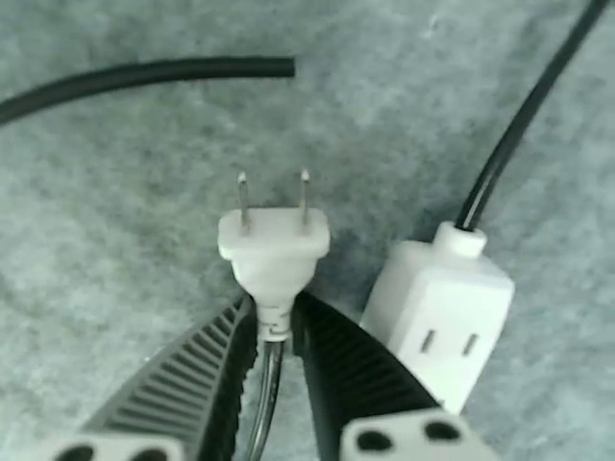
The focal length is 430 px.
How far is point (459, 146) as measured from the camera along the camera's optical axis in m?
0.124

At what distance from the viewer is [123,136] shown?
11.5cm

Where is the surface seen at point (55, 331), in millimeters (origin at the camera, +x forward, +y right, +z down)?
(140, -81, 32)

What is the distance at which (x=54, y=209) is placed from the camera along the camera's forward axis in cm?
12.2

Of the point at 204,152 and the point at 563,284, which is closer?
the point at 204,152

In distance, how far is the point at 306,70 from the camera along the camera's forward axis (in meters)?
0.112

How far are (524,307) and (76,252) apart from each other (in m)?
0.143

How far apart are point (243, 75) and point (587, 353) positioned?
0.495 feet

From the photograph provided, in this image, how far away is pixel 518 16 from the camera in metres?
0.111

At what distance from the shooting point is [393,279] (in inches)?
4.98

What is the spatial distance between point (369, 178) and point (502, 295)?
1.90 inches

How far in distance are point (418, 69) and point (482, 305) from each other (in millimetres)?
66

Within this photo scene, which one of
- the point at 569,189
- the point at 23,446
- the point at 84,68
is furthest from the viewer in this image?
the point at 23,446

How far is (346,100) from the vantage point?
11.6 cm

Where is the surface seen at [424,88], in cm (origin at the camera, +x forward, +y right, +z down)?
(11.6, 3.2, -3.8)

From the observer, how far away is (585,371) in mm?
159

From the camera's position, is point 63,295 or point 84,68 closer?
point 84,68

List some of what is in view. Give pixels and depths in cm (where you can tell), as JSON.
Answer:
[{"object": "plug", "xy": [274, 245]}, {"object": "socket", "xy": [442, 307], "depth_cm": 11.8}]
